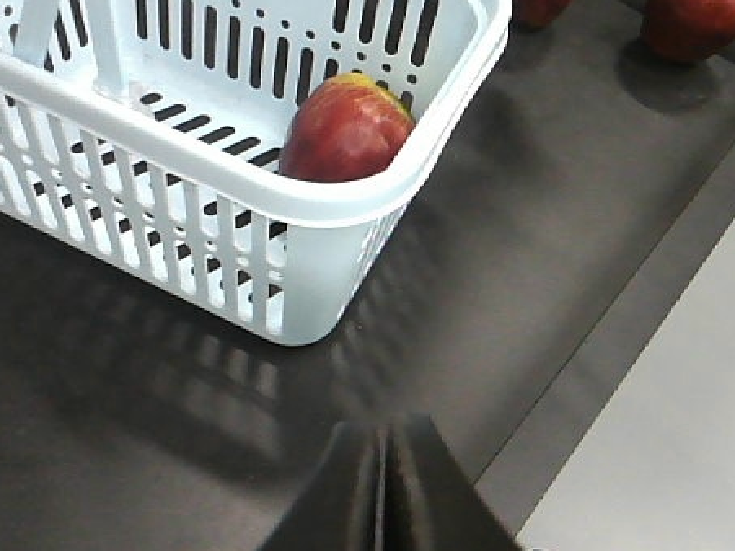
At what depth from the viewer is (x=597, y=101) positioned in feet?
1.93

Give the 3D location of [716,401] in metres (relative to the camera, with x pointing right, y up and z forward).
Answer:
(0.562, -0.204, 1.284)

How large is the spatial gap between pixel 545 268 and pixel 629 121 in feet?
0.53

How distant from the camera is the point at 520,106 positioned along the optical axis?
1.886 feet

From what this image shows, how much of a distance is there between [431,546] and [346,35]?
0.39 metres

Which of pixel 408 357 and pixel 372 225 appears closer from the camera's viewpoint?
pixel 372 225

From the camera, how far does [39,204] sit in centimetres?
40.7

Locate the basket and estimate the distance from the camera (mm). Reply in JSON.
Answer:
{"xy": [287, 224], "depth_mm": 315}

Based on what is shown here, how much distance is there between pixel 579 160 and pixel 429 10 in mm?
192

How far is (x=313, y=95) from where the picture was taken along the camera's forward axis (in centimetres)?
41.7

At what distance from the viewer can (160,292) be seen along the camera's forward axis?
43.3 cm

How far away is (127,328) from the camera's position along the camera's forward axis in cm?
42.0

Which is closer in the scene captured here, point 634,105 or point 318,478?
point 318,478

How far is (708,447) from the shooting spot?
1228mm

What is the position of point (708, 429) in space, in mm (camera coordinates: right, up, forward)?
(534, -242, 1251)

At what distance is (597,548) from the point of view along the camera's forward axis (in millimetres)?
1097

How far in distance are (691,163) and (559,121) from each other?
0.314ft

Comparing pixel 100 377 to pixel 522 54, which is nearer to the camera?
pixel 100 377
